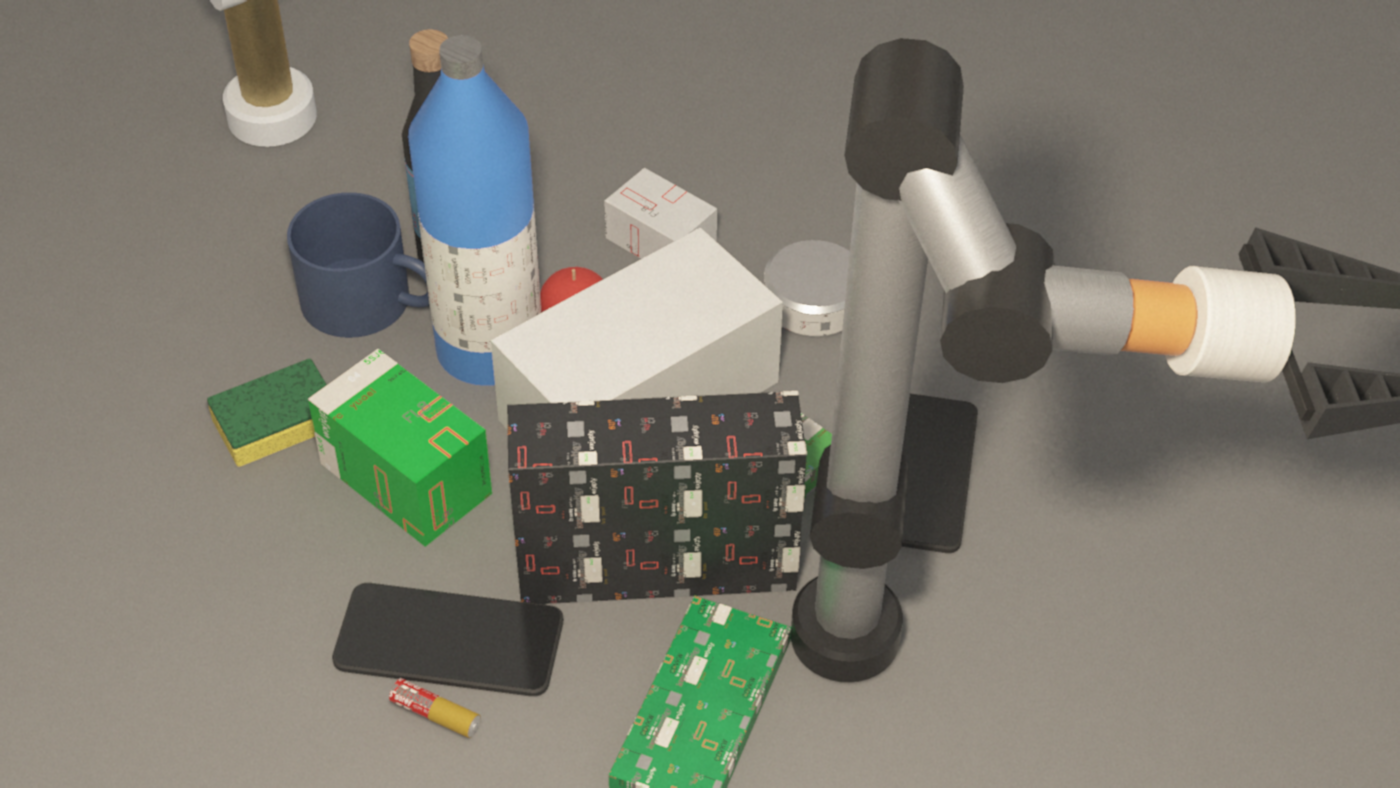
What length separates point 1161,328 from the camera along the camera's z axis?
3.810 ft

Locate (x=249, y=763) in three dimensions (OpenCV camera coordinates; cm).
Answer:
(-31.3, 25.7, 145.2)

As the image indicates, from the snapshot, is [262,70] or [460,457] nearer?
[460,457]

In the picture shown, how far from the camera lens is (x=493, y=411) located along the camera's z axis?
1.67 m

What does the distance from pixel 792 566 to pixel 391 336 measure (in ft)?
1.35

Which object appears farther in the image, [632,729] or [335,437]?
[335,437]

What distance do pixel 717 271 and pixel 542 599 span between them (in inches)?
11.69

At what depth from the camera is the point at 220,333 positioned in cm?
171.9

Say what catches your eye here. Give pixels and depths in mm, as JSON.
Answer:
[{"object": "box", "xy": [401, 446], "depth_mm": 1540}]

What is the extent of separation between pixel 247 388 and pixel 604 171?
39.3 cm

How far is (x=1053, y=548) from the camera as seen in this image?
1582 millimetres

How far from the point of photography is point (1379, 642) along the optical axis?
1528 millimetres

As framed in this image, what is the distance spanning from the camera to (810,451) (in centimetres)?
160.5

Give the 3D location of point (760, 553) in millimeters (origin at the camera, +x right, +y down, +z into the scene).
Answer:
(44, 116, 1514)

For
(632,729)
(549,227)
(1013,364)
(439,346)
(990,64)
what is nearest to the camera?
(1013,364)

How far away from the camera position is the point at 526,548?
1.49m

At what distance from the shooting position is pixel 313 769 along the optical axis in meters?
1.45

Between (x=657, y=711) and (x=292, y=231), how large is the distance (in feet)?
1.71
